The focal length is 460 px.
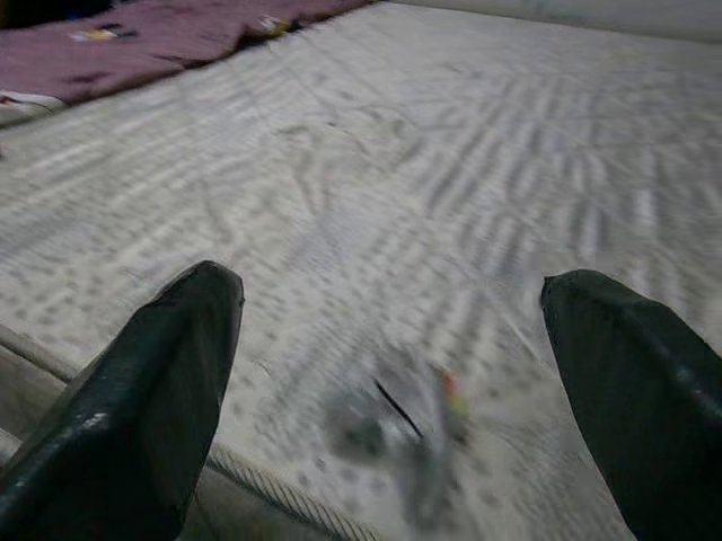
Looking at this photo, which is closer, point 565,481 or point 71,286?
point 565,481

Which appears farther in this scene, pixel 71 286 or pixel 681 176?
pixel 681 176

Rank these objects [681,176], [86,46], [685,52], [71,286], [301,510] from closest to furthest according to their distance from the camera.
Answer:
[301,510], [71,286], [681,176], [86,46], [685,52]

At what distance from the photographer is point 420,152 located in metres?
0.55

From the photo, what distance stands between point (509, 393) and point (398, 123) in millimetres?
432

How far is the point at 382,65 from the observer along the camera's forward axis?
2.680 feet

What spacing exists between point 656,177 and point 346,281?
0.40 metres

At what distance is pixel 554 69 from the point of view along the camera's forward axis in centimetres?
84.1

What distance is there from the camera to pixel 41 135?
56.1cm

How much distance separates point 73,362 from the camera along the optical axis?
0.30 m

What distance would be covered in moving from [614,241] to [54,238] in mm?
498

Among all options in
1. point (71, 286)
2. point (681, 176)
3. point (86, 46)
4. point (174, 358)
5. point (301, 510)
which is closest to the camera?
point (174, 358)

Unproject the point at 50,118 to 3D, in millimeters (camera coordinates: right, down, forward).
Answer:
(-407, -196, 602)

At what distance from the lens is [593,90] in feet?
2.47

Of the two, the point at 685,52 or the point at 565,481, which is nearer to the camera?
the point at 565,481

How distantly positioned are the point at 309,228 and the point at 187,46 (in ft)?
1.99

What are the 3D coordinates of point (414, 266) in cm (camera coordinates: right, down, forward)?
(4.4, -0.1, 38.0)

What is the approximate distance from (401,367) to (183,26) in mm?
916

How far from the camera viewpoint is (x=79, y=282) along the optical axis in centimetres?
35.4

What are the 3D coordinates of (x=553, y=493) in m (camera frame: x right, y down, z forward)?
(0.100, 0.117, 0.238)

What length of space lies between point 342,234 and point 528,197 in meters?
0.20

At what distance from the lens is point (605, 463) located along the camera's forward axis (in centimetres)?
8.0

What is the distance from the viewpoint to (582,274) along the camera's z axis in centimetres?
9.5
